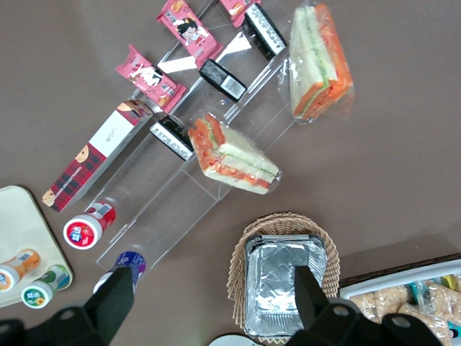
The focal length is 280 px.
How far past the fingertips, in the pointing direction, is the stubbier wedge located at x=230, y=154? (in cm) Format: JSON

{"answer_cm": 18.3}

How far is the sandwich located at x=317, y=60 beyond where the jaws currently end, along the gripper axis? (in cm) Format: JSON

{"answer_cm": 18.9}

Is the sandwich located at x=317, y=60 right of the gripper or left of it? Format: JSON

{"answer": "right"}

